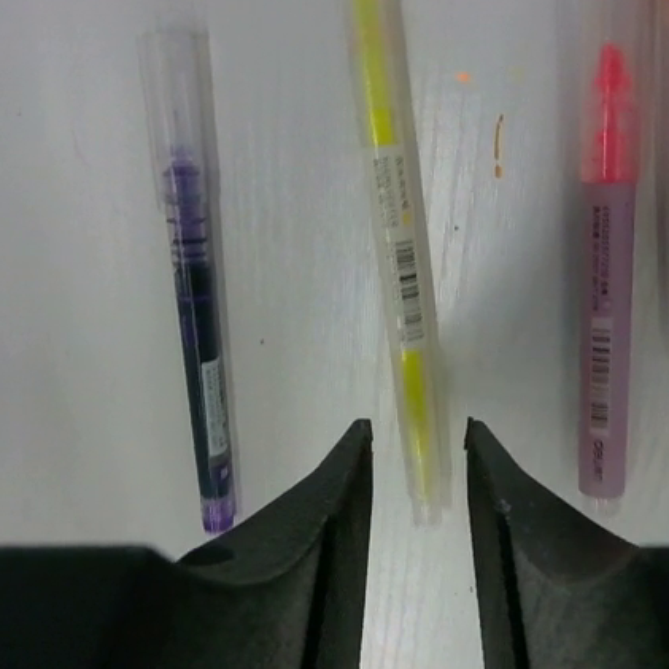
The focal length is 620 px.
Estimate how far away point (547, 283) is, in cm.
14.8
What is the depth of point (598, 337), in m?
0.14
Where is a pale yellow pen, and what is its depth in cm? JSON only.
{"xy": [377, 46], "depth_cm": 13.9}
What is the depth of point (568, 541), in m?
0.08
